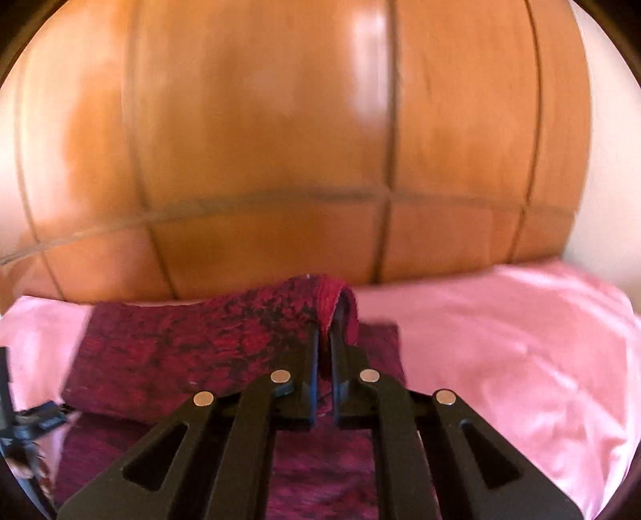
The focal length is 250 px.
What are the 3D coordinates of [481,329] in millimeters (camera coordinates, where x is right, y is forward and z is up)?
(261, 323, -96)

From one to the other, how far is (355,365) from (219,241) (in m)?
0.353

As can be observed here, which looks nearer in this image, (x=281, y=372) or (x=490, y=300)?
(x=281, y=372)

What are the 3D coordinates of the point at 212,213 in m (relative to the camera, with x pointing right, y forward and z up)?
(-0.166, 0.358, 0.088)

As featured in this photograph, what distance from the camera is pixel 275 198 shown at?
1.180ft

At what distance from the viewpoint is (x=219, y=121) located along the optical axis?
0.927 ft

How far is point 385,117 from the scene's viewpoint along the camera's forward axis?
306mm

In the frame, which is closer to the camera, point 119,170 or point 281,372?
point 281,372

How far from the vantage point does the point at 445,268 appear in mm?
485

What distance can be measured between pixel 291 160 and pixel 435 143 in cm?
23.6

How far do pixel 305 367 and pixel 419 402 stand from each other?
4.5 cm

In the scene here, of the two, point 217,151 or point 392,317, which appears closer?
point 217,151

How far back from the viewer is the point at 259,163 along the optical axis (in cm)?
32.7

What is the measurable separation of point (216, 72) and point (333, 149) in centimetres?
21.3

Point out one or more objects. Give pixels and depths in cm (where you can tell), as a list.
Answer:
- dark red patterned garment (224,344)
- pink sheet (521,352): 26.3 cm

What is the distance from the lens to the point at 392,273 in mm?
470

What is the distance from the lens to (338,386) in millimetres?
80

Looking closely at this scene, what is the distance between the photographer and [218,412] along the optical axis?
0.067 meters
